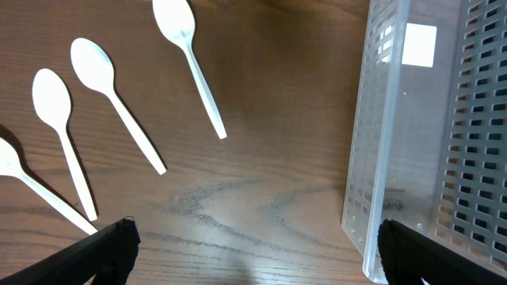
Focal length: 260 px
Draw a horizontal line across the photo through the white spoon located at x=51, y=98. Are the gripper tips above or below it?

below

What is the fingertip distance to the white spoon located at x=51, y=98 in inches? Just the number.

11.4

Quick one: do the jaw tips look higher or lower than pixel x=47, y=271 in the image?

higher

